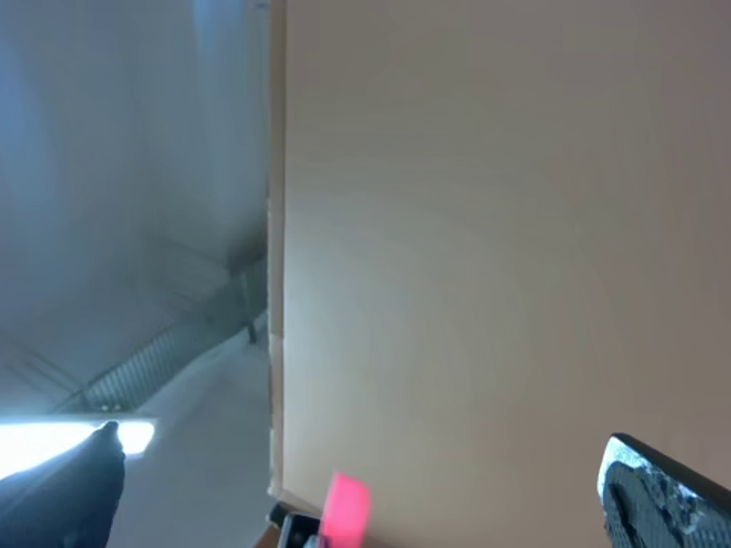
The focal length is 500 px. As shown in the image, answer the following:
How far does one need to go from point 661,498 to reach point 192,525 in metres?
2.807

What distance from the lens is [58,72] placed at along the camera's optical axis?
7.071 feet

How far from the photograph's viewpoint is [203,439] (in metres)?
2.835

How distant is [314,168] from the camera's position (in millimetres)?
735

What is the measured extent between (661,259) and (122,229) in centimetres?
271.1

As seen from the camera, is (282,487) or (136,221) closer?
(282,487)

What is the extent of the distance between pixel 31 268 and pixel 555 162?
2618mm

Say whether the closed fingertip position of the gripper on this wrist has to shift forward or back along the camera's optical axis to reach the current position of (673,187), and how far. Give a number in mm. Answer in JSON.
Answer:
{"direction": "forward", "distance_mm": 432}

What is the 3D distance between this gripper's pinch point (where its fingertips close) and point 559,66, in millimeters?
544

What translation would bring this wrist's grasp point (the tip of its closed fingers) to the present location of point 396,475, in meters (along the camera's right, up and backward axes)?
(0.062, -0.361, -0.872)

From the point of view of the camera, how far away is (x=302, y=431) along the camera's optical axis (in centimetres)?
105.0

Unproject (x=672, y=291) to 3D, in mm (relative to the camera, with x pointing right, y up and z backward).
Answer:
(359, -20, -575)

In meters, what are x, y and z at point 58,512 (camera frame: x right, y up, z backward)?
(-0.047, -0.037, -0.075)

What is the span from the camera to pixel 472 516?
911mm

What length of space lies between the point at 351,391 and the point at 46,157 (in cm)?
211.2

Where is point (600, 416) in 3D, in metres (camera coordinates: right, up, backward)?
(0.331, -0.200, -0.693)

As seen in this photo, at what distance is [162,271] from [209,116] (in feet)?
3.157

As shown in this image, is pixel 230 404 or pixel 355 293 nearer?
pixel 355 293

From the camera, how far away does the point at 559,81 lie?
1.747 ft

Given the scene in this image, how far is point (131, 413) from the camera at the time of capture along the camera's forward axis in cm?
279.4

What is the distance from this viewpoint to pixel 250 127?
3.042 meters

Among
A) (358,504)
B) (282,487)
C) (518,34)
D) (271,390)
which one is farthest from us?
(282,487)

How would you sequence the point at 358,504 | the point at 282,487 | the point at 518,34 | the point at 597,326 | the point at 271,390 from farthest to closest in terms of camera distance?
the point at 282,487 → the point at 271,390 → the point at 597,326 → the point at 518,34 → the point at 358,504

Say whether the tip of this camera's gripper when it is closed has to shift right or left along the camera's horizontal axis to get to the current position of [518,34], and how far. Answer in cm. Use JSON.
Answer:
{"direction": "right", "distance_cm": 16.6}

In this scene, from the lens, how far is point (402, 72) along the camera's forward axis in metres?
0.609

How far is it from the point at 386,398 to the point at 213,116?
2429mm

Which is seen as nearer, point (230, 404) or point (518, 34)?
point (518, 34)
